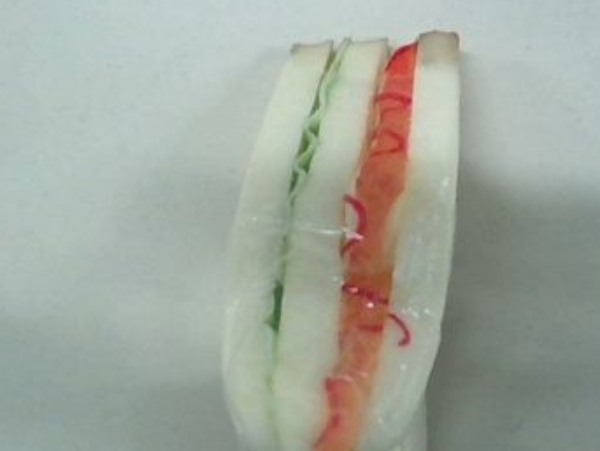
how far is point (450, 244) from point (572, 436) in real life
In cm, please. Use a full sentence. A straight line from point (572, 436) to point (450, 244) would be 12.1 centimeters long.
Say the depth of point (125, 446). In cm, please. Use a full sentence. Point (125, 446) sits 24.1 centimeters from the camera.
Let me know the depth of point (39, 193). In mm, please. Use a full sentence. In this image, the depth of point (39, 193) is roughly 223 millimeters.
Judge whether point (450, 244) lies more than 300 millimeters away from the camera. No.
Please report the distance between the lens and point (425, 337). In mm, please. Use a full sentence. From where the picture was taken, point (425, 337) is about 131 millimeters away.
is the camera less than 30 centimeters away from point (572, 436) Yes.
